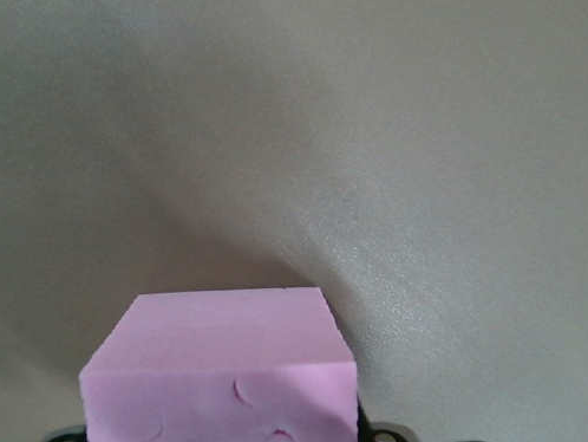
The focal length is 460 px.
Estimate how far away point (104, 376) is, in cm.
10.0
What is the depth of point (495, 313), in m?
0.163
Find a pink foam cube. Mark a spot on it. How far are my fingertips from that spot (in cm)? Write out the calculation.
Where the fingertips would meet: at (234, 394), depth: about 16.4 cm
Pink foam cube: at (219, 394), depth: about 10.1 cm
Forward = object depth - fingertip depth = 10.1 - 16.4 = -6.3 cm
Right of the fingertips: about 0.1 cm
Down from the fingertips: about -2.3 cm
Total distance = sqrt(forward^2 + right^2 + down^2) = sqrt((-6.3)^2 + 0.1^2 + (-2.3)^2) = 6.7 cm
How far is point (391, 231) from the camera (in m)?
0.156
